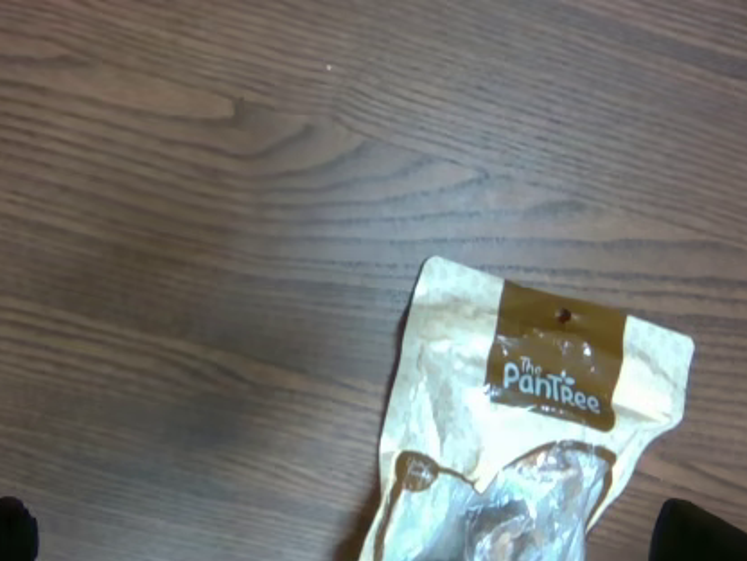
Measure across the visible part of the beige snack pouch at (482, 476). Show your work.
Real span ~ 13.0 cm
Edges: (379, 450), (605, 508)
Apparent span = sqrt((605 - 379)**2 + (508 - 450)**2) = 233 px
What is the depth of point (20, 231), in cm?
28.8
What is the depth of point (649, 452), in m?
0.32
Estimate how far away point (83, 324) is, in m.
0.30
